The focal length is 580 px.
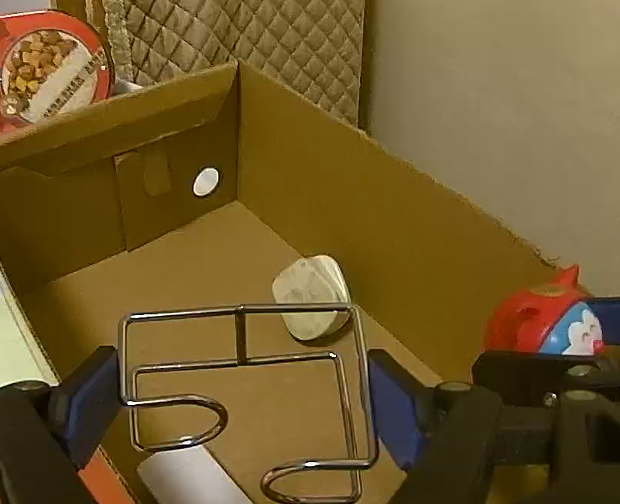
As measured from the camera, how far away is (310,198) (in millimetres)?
401

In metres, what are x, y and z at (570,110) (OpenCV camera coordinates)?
(0.348, -0.181, 0.698)

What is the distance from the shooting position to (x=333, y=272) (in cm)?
37.1

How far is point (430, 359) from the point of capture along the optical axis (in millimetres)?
370

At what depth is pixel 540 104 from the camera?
28.65 inches

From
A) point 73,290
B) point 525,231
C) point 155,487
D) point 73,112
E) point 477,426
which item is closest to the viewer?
point 477,426

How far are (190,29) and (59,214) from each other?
0.36m

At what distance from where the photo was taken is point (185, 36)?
0.64m

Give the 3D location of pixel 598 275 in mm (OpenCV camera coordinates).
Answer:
(413, 37, 756)

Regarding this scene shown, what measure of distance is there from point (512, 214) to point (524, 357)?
70.9cm

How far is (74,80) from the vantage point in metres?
0.50

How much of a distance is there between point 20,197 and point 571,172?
67.9 centimetres

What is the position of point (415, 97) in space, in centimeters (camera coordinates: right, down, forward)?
(17.0, -24.3, 89.0)

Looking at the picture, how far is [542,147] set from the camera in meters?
0.75

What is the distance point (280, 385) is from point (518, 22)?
0.60 m

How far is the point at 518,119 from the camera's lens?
2.507ft

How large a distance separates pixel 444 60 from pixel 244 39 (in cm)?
30.8

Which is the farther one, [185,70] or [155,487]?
[185,70]

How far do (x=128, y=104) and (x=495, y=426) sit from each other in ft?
1.05

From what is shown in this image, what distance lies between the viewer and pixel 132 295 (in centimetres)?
39.3

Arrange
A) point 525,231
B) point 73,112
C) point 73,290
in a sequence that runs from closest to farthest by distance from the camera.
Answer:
point 73,112
point 73,290
point 525,231

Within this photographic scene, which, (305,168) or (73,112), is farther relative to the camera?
(305,168)

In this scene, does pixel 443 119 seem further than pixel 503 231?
Yes
